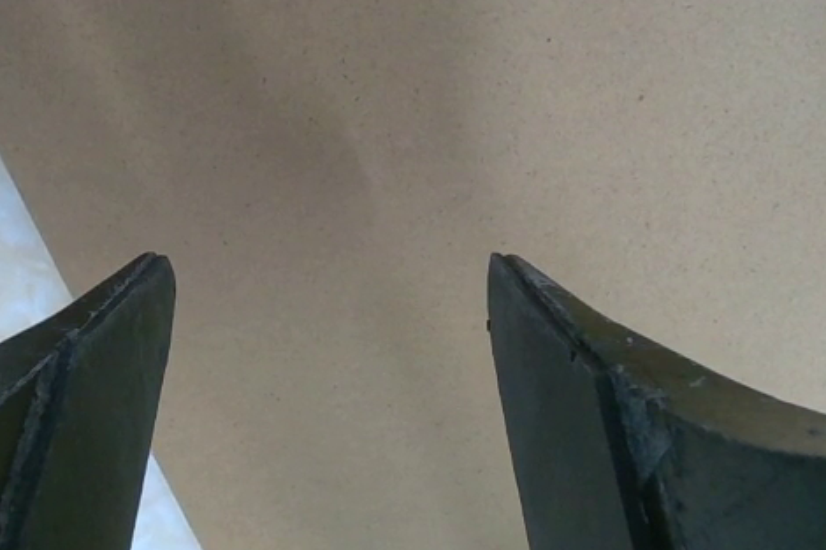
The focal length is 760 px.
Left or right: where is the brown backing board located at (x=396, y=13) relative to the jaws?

Right, I think.

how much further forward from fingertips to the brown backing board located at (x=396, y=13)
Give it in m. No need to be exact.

Estimated 0.06 metres.

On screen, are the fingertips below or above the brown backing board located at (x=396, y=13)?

The fingertips appear below the brown backing board located at (x=396, y=13) in the camera image.

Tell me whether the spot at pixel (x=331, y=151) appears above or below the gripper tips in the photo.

In the photo, the spot at pixel (x=331, y=151) is above the gripper tips.

